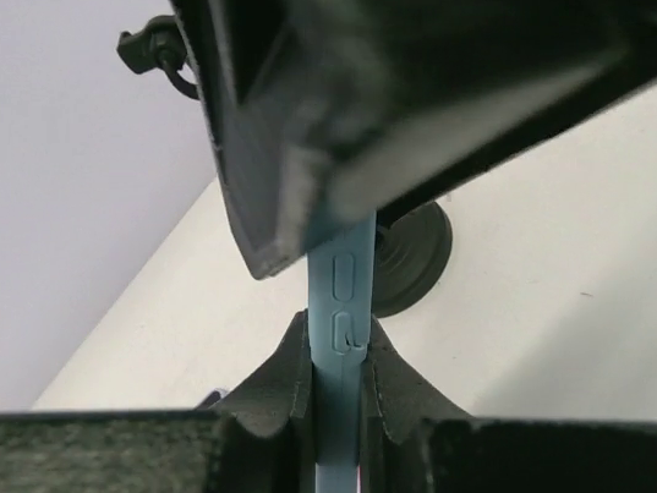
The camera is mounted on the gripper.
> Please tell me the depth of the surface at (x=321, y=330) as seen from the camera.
0.101 metres
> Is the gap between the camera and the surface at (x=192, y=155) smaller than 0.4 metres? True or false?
false
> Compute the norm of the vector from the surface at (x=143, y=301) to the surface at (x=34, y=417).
0.650 metres
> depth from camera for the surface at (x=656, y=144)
0.293 metres
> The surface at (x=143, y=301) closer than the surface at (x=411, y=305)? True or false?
false
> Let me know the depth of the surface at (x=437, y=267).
0.348 metres
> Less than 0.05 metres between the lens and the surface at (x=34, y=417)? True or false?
true
